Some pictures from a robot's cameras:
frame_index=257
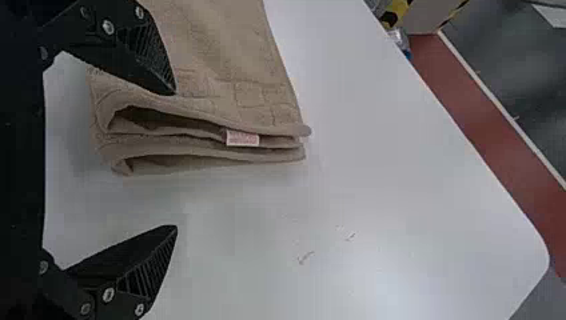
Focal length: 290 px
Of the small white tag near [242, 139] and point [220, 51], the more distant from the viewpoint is point [220, 51].
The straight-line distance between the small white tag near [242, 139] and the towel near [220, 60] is 99 millimetres.
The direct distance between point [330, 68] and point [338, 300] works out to 268 millimetres.
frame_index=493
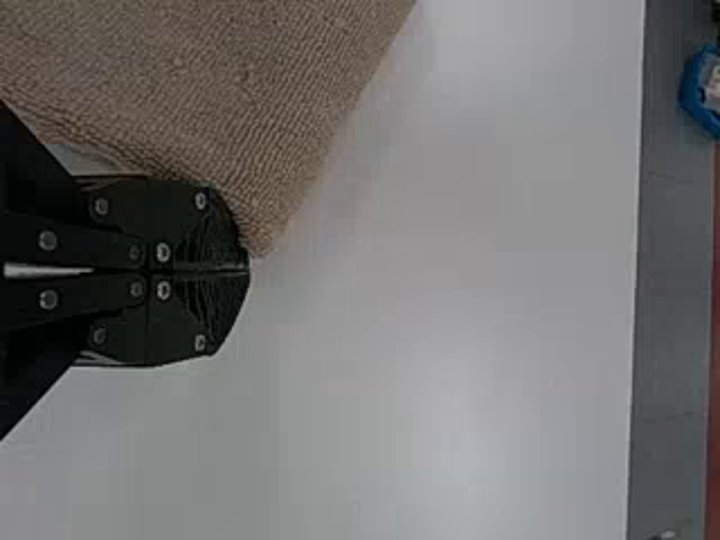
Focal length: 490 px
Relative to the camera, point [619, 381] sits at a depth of 337 millimetres.
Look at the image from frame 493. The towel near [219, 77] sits 219 millimetres from the camera.
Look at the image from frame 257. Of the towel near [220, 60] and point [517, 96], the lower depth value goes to the towel near [220, 60].
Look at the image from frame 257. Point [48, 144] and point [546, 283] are 2258 millimetres apart.
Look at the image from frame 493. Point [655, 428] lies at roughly 1603 millimetres from the camera.
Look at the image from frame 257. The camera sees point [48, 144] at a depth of 199 millimetres.
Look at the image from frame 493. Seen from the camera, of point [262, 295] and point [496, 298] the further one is point [496, 298].
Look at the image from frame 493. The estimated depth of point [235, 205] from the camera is 212 millimetres.
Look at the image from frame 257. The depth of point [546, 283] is 1611 millimetres.
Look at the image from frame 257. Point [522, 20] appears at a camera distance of 4207 millimetres.
